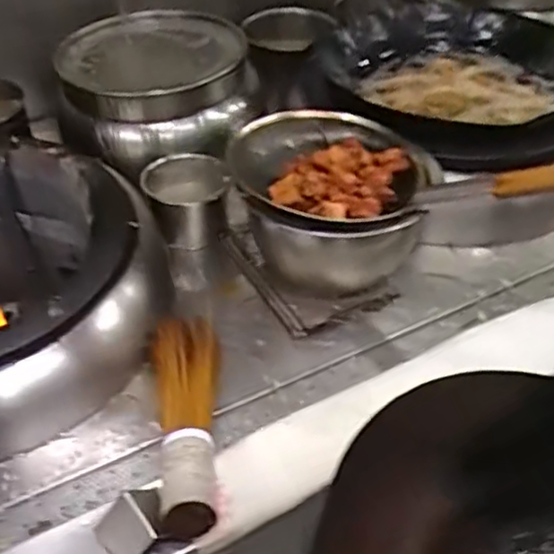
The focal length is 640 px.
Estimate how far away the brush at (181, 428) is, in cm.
69.9
